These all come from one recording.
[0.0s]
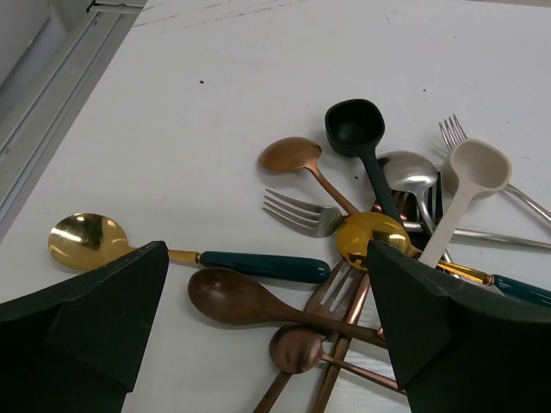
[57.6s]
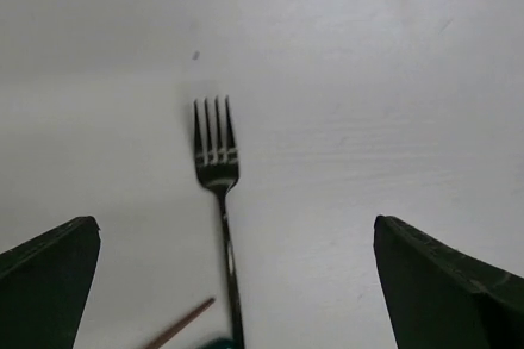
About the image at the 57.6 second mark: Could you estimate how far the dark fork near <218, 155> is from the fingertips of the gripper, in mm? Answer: 137 mm
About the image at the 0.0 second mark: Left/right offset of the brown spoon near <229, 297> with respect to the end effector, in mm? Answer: left by 23 mm
